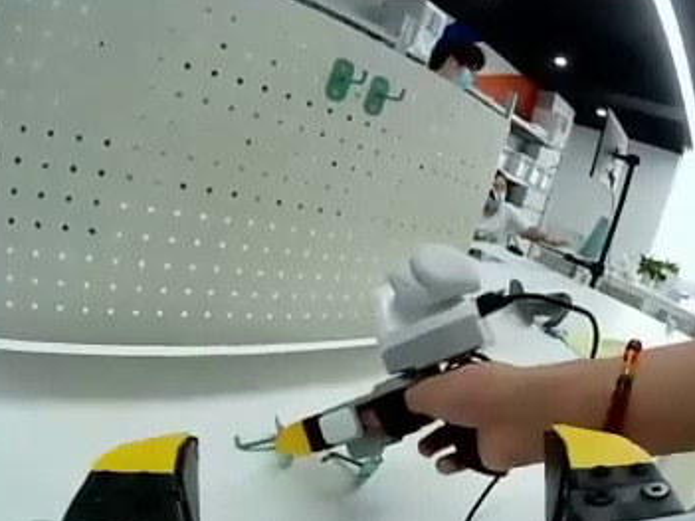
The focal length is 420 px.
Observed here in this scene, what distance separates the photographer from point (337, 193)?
45.3 centimetres

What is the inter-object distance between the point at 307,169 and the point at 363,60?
0.426ft

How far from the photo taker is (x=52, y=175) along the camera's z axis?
276 millimetres

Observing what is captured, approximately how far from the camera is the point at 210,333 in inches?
16.89

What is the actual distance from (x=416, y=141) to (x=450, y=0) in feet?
12.533

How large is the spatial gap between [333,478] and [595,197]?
5308mm

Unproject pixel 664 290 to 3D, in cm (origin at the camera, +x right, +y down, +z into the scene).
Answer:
(278.9, 30.0, 292.0)

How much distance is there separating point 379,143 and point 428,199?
122mm

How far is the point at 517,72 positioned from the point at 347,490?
5.111m

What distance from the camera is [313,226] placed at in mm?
453

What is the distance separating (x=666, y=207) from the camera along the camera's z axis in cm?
422.9

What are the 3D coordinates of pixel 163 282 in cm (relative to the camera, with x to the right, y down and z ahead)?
(-17.7, 2.2, 37.5)

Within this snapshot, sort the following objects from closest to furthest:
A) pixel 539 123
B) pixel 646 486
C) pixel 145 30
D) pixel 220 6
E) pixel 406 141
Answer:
pixel 646 486, pixel 145 30, pixel 220 6, pixel 406 141, pixel 539 123

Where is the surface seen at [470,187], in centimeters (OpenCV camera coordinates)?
(17.8, -10.6, 58.4)

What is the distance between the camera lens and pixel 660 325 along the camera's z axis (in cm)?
138.2

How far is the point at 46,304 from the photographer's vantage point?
30.9cm

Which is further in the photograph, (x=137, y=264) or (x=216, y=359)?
(x=216, y=359)

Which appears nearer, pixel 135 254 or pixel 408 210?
pixel 135 254

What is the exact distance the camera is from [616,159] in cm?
188.9

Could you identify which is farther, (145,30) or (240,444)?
(240,444)

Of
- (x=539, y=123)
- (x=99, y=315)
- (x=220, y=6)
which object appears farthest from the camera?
(x=539, y=123)

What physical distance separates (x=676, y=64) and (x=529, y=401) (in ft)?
11.705

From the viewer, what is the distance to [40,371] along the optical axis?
0.967ft
